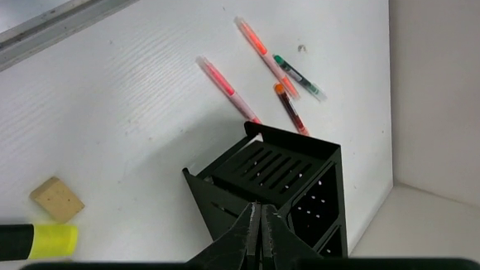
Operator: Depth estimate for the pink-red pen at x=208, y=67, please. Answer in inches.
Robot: About 13.2 in from the camera.
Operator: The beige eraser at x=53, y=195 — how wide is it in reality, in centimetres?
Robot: 2.2 cm wide.
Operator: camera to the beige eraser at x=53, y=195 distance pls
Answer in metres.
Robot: 0.245 m or so.
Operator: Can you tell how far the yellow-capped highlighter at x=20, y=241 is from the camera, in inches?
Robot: That's 9.1 in.
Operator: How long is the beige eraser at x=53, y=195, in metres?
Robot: 0.034 m, roughly.
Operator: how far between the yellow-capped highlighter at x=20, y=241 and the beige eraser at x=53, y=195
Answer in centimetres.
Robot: roughly 3.8 cm
